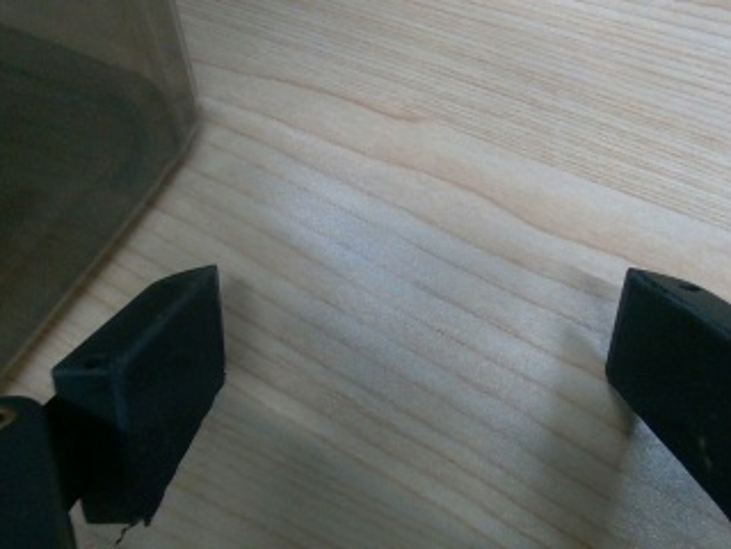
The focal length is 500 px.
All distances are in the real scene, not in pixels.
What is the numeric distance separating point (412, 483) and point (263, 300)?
0.049m

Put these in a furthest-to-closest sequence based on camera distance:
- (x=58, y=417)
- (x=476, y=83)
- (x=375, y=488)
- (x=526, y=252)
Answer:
(x=476, y=83), (x=526, y=252), (x=375, y=488), (x=58, y=417)

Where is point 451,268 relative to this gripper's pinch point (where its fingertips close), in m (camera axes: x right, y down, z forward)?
(0.010, -0.008, 0.001)

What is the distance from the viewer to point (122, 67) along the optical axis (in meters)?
0.144

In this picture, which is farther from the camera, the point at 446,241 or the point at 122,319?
the point at 446,241

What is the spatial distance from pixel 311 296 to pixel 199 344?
1.34 inches

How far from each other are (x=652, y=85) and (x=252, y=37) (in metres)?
0.118

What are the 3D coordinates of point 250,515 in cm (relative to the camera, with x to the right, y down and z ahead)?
(-2.1, 4.4, 9.0)

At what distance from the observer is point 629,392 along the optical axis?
0.095 metres

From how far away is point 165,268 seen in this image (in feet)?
0.372

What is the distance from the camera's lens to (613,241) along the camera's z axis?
0.381 ft

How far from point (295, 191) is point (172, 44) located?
6.6 centimetres

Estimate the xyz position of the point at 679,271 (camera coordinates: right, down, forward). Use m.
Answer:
(0.072, -0.001, 0.112)

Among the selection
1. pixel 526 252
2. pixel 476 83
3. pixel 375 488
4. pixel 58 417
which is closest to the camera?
pixel 58 417

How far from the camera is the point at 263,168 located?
0.416 feet

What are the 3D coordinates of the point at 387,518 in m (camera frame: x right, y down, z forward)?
(0.004, 0.044, 0.090)

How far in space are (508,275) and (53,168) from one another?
0.116 meters

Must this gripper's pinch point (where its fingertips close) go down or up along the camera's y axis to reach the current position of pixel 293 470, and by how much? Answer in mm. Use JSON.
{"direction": "down", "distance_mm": 30}

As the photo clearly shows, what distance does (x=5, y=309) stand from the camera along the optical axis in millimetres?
108

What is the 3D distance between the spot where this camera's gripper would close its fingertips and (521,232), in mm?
33

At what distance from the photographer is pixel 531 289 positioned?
0.363 feet

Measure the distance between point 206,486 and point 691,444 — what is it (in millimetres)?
81

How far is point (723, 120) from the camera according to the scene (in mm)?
134

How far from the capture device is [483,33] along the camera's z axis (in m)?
0.151

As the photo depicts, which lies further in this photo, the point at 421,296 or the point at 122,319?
the point at 421,296

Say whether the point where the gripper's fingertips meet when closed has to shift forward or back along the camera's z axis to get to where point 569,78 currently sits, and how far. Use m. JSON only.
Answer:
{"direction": "forward", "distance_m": 0.029}

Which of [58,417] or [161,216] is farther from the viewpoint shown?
[161,216]
